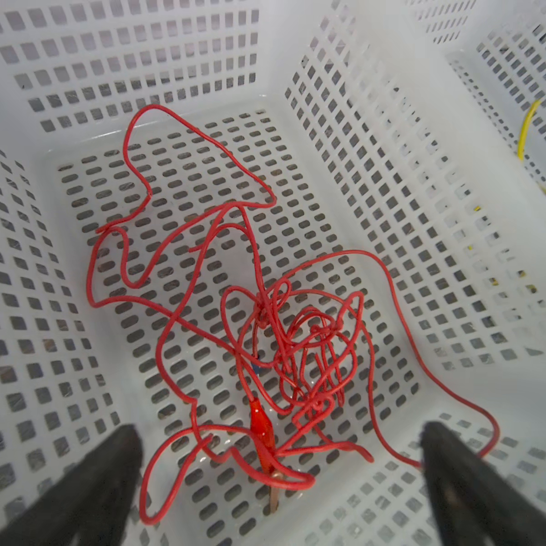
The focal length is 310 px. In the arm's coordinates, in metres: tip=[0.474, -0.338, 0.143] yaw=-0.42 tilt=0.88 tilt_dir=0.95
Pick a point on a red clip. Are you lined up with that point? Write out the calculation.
Red clip: at (261, 425)
Going straight down, the gripper lands at: (231, 426)
Error right in the picture ≈ 0.017 m
Error up in the picture ≈ 0.000 m
Picture right, in the arm's axes = (cos(yaw), sin(yaw)) = (cos(-0.42), sin(-0.42)) = (0.913, -0.408)
Picture up, in the arm's axes = (-sin(yaw), cos(yaw)) = (0.408, 0.913)
Move = error right × picture right + error up × picture up = 0.017 × (0.913, -0.408) + 0.000 × (0.408, 0.913) = (0.016, -0.007) m
Target = tip + move = (0.474, -0.338) + (0.016, -0.007) = (0.490, -0.345) m
Length of the move = √(0.016² + (-0.007)²) = 0.017 m
Lined up (within 0.02 m)? 0.017 < 0.02, so yes
